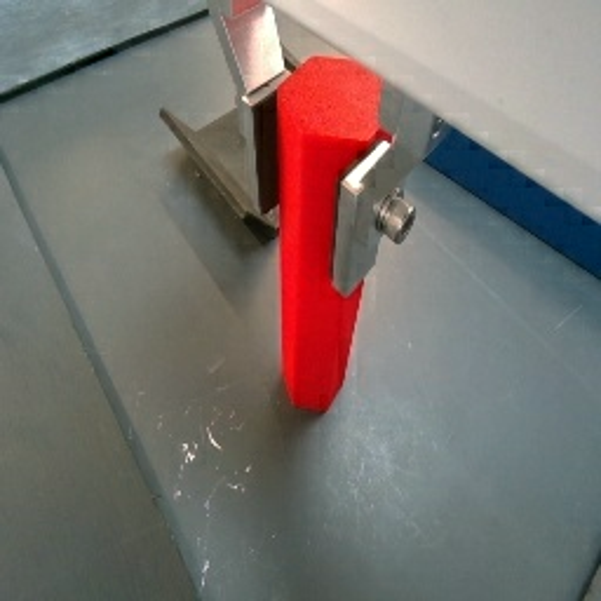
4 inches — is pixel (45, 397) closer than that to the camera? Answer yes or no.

No

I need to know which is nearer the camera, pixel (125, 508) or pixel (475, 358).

Pixel (125, 508)

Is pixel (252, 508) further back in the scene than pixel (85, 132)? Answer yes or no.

No

